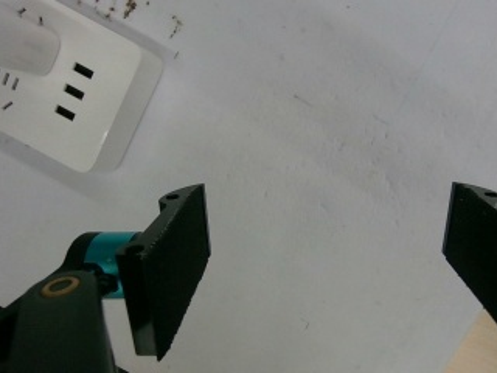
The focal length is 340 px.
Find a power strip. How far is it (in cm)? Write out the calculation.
Location: (69, 111)
Opposite edges: (25, 142), (88, 21)
Size in the image = √((88 − 25)² + (142 − 21)²) = 136 px
Physical size ≈ 8.3 cm
Depth = focal length × physical size ÷ size in the image = 340 × 8.3 ÷ 136 = 20.8 cm
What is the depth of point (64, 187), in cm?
23.7
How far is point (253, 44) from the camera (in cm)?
22.0
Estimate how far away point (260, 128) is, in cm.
22.6
